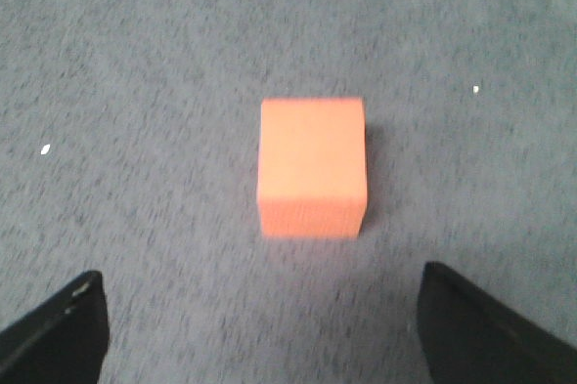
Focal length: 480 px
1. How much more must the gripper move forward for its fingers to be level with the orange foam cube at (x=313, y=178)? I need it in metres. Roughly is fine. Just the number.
0.15
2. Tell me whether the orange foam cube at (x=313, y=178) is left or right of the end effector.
right
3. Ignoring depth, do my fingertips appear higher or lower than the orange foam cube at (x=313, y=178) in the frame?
lower
